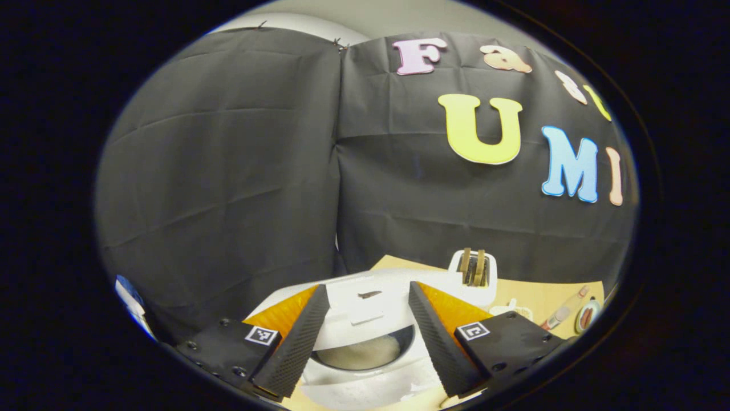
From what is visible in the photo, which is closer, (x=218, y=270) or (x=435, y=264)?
(x=218, y=270)

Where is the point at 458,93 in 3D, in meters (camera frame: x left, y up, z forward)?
(-0.325, 0.451, 0.460)

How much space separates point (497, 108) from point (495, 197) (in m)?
0.34

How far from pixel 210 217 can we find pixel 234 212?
86 mm

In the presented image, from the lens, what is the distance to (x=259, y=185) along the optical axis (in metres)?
0.51

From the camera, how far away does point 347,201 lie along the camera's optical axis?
2.581 feet

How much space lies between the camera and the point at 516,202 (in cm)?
42.6

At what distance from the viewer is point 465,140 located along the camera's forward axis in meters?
0.49

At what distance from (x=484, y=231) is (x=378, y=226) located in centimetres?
40.9

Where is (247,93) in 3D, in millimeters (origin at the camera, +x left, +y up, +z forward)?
(381, 415, 379)

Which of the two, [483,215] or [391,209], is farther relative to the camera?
[391,209]

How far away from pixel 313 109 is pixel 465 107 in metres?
0.56

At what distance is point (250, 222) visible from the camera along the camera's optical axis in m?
0.50

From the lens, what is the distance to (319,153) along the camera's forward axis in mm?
658

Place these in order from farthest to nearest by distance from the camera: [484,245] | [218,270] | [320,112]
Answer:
[320,112] > [484,245] > [218,270]

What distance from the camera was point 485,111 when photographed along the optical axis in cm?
42.7

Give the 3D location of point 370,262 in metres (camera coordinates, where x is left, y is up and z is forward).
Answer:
(-0.022, -0.285, 0.794)

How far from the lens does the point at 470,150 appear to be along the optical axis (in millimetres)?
489

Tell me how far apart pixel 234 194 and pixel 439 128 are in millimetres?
701

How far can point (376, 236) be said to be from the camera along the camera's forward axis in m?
0.74

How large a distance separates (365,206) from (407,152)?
0.975 ft

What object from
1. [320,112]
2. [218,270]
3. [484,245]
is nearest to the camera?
[218,270]

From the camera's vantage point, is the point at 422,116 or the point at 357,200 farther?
the point at 357,200
